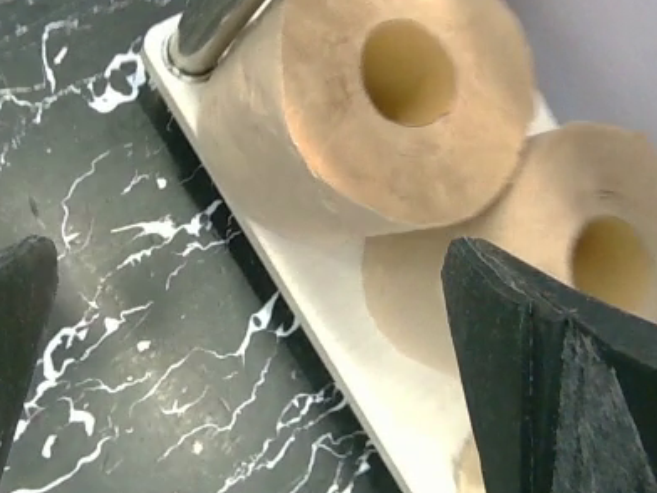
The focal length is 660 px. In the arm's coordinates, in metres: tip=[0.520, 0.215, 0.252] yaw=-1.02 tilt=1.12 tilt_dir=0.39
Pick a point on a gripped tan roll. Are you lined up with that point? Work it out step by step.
Gripped tan roll: pixel (364, 111)
Where the gripper would land if it went straight down: (126, 290)
Error right in the picture ≈ 0.059 m
Error up in the picture ≈ 0.056 m
Picture right, in the arm's axes = (cos(yaw), sin(yaw)) = (cos(-1.02), sin(-1.02)) = (0.523, -0.852)
Picture up, in the arm's axes = (-sin(yaw), cos(yaw)) = (0.852, 0.523)
Move = error right × picture right + error up × picture up = 0.059 × (0.523, -0.852) + 0.056 × (0.852, 0.523) = (0.079, -0.021) m
New position = tip + move = (0.520, 0.215) + (0.079, -0.021) = (0.599, 0.194) m
Distance to move = √(0.079² + (-0.021)²) = 0.082 m
Lined up (within 0.02 m)? 0.082 ≥ 0.02, so no
